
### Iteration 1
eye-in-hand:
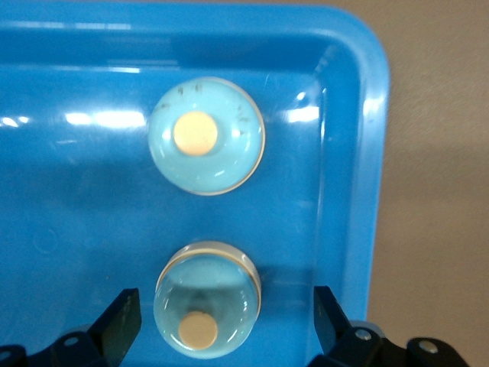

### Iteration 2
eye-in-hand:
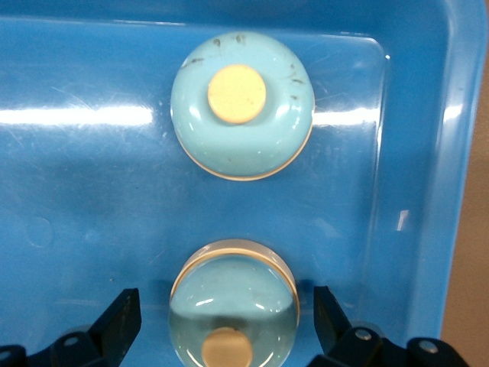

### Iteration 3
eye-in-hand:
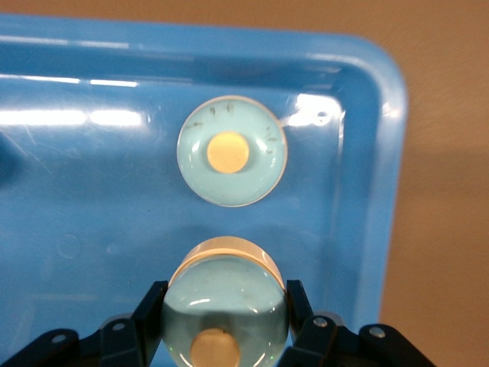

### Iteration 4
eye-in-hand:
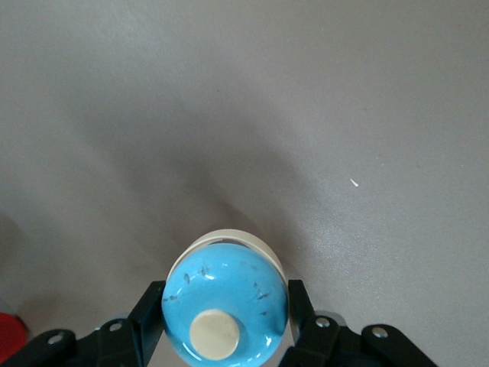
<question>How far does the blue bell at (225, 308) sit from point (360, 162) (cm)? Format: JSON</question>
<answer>{"value_cm": 12.2}</answer>
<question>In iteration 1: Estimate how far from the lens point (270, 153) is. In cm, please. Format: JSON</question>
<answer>{"value_cm": 17.3}</answer>
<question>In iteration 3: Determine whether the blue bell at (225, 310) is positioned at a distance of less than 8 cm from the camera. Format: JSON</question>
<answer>{"value": false}</answer>
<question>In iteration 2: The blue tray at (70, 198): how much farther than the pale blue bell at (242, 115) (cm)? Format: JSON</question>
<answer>{"value_cm": 5.2}</answer>
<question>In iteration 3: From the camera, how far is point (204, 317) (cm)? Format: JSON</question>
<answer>{"value_cm": 11.7}</answer>
